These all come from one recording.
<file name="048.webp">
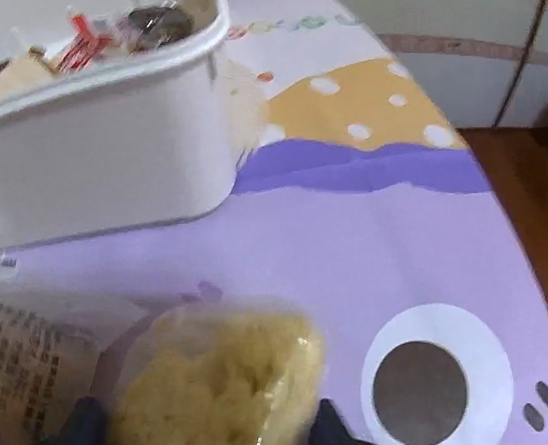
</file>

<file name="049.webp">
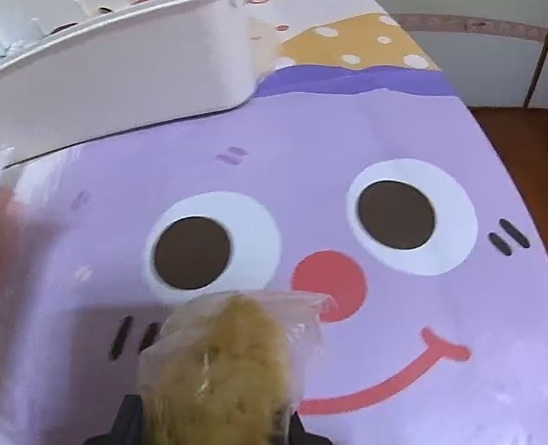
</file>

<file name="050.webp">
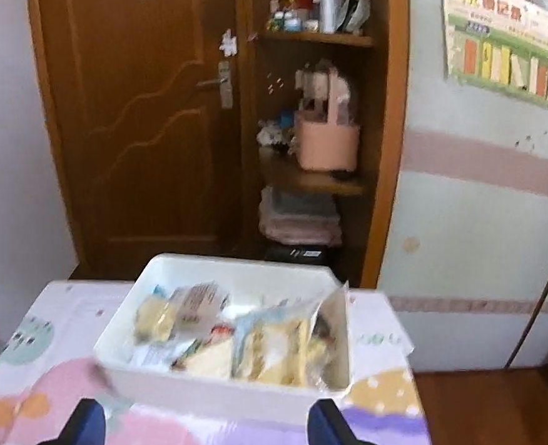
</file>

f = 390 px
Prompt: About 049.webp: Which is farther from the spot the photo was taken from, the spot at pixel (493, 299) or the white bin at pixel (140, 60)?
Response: The white bin at pixel (140, 60).

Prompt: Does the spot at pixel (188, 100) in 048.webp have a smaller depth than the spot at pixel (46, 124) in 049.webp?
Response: Yes.

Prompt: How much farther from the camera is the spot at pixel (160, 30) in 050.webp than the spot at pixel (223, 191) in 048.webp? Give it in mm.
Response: 1204 mm.

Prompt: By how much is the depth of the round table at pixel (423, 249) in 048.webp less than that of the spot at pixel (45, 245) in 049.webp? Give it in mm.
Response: 37 mm.

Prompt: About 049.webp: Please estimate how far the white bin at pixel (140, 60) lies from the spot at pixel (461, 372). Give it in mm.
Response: Approx. 215 mm.

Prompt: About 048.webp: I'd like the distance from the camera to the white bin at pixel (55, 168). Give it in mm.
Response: Approx. 119 mm.

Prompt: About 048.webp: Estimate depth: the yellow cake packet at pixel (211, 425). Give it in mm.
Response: Approx. 87 mm.

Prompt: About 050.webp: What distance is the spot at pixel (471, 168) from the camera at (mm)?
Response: Approx. 993 mm.

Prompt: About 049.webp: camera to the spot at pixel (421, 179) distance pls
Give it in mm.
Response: Approx. 193 mm.

